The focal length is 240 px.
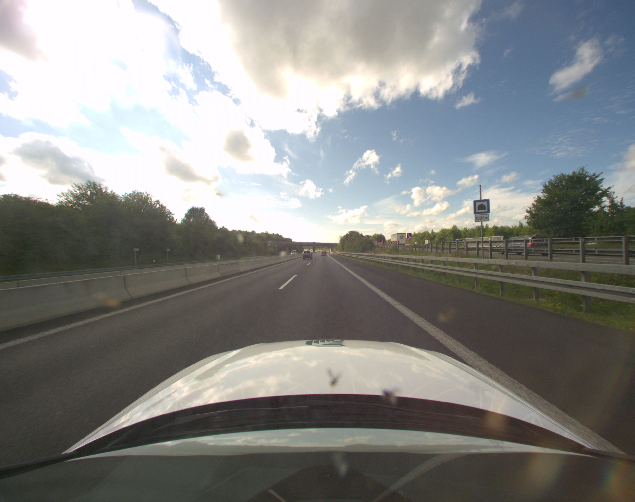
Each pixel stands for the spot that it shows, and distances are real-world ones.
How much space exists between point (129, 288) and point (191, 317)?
4.21m

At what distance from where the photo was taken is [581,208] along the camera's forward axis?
25.1 m

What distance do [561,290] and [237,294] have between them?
31.1 feet

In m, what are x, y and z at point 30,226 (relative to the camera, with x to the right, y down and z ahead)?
(-26.18, -2.06, 21.35)

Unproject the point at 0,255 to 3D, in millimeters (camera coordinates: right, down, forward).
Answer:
(-26574, 494, 19649)

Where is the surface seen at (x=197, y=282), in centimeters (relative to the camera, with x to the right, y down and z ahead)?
(-634, 164, 1210)

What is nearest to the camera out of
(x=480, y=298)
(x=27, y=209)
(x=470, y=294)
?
(x=480, y=298)

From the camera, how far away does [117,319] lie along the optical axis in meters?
5.56

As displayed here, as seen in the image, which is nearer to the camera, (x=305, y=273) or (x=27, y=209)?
(x=305, y=273)

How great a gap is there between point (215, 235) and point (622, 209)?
6650cm

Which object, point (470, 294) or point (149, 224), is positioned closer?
point (470, 294)

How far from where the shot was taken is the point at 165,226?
112ft

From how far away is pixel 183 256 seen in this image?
152 ft

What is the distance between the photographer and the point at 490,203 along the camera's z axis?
45.2 feet

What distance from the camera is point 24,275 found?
17361mm

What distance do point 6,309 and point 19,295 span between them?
335 mm

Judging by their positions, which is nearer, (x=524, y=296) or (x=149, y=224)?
(x=524, y=296)

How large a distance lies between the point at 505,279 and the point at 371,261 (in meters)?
23.4

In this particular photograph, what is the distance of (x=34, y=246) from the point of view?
21359 millimetres

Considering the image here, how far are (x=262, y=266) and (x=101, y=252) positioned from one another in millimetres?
19995

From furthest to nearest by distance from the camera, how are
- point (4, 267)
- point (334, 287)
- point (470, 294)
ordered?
1. point (4, 267)
2. point (334, 287)
3. point (470, 294)

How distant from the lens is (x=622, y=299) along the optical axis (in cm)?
475

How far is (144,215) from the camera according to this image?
32984 millimetres
